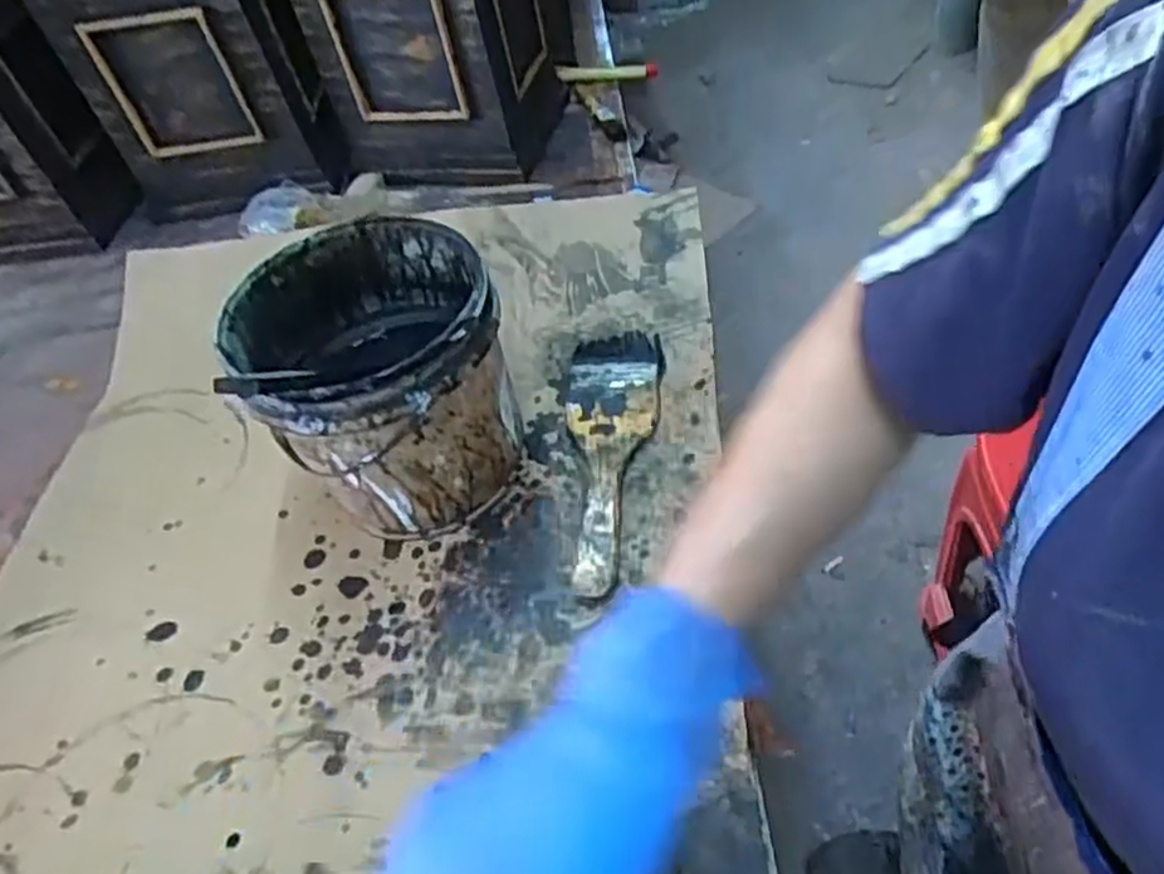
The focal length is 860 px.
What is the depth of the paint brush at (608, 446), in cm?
68.2
